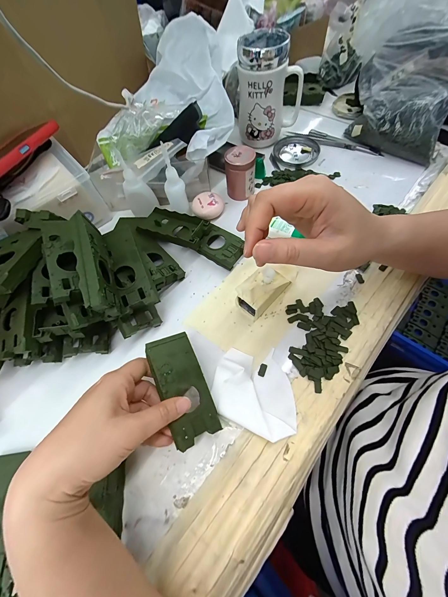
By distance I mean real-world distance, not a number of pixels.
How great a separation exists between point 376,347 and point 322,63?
23.45 inches

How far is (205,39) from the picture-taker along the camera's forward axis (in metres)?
0.380

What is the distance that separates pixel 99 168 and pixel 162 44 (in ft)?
0.679

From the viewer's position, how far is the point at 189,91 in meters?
0.393

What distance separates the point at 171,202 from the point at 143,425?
0.292 m

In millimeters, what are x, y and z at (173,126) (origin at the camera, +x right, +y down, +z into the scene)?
(-72, -245, 359)

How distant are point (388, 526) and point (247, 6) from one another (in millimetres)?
776

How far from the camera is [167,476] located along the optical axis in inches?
9.74

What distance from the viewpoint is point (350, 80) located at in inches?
21.97

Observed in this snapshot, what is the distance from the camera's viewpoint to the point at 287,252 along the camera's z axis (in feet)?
0.598

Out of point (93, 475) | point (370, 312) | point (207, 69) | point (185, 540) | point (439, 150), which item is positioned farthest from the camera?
point (439, 150)

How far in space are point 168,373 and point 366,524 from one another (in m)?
0.205

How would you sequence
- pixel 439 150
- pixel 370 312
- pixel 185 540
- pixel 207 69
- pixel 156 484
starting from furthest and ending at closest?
pixel 439 150
pixel 207 69
pixel 370 312
pixel 156 484
pixel 185 540

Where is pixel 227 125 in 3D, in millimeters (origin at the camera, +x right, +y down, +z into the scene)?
(5, -247, 360)

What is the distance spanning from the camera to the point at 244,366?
0.286 m

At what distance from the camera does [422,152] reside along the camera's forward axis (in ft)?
1.305

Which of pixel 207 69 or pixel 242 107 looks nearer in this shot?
pixel 207 69

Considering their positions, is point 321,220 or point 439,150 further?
point 439,150

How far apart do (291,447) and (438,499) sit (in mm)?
110

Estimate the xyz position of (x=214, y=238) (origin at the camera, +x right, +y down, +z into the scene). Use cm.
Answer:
(-1.3, -8.7, 36.4)

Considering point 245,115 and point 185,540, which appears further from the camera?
point 245,115

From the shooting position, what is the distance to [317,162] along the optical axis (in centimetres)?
43.9

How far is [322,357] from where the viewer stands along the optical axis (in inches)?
11.03
